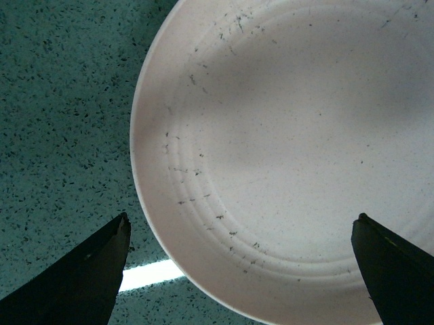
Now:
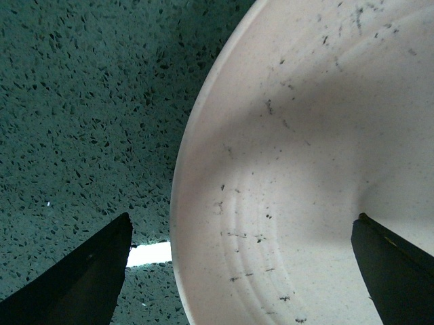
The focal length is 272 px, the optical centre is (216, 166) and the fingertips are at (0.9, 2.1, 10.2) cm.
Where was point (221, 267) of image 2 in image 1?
[170, 193]
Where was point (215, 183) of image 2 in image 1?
[161, 130]
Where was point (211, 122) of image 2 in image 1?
[152, 86]
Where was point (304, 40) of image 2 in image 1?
[208, 36]
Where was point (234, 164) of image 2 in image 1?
[174, 119]
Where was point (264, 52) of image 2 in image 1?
[182, 43]
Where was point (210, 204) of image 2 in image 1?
[159, 146]
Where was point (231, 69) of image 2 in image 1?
[162, 52]
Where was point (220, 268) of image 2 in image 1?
[169, 193]
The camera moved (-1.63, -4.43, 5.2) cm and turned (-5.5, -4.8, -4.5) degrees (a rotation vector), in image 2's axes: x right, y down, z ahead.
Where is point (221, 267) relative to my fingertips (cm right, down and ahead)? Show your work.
Same point in image 1: (170, 193)
Lens distortion: small
Without the rotation = (170, 193) rotated by (5.5, 4.8, 4.5) degrees = (192, 164)
Disparity in y = 164 - 267 = -103 px
Pixels from centre = 164 - 166 = -2 px
Depth = (focal length * move down - pixels from centre * move ahead) / disparity = (272 * (-4.43) - (-2) * 5.2) / (-103) = (-1204.96 - (-10.4)) / (-103) = -1194.56 / (-103) = 11.6 cm
Right of the camera = (x - centre x) * depth / focal length = (221 - 216) * 11.6 / 272 = 0.2 cm
Down from the camera = (y - centre y) * depth / focal length = (267 - 166) * 11.6 / 272 = 4.3 cm
From the fingertips = (right, down, depth) - fingertips = (0.2, 4.3, 11.6) - (0.9, 2.1, 10.2) = (-0.7, 2.2, 1.4) cm
Would closing now pinch that exact spot? no
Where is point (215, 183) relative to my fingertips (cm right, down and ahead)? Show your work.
Same point in image 1: (161, 130)
Lens distortion: small
Without the rotation = (161, 130) rotated by (5.5, 4.8, 4.5) degrees = (188, 100)
Disparity in y = 100 - 183 = -83 px
Pixels from centre = 100 - 166 = -66 px
Depth = (focal length * move down - pixels from centre * move ahead) / disparity = (272 * (-4.43) - (-66) * 5.2) / (-83) = (-1204.96 - (-343.2)) / (-83) = -861.76 / (-83) = 10.4 cm
Right of the camera = (x - centre x) * depth / focal length = (215 - 216) * 10.4 / 272 = 0.0 cm
Down from the camera = (y - centre y) * depth / focal length = (183 - 166) * 10.4 / 272 = 0.7 cm
From the fingertips = (right, down, depth) - fingertips = (0.0, 0.7, 10.4) - (0.9, 2.1, 10.2) = (-0.9, -1.4, 0.2) cm
Would closing now pinch that exact spot? maybe
